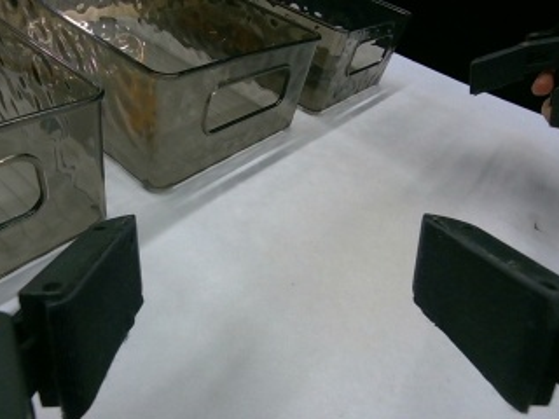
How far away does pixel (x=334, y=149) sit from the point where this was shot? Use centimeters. approximately 31.8 cm
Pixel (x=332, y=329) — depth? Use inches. approximately 7.5 in
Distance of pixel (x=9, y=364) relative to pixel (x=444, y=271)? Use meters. approximately 0.086 m
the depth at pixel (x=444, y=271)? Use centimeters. approximately 9.0 cm
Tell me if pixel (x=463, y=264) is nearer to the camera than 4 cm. nope
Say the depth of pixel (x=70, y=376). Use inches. approximately 2.6 in
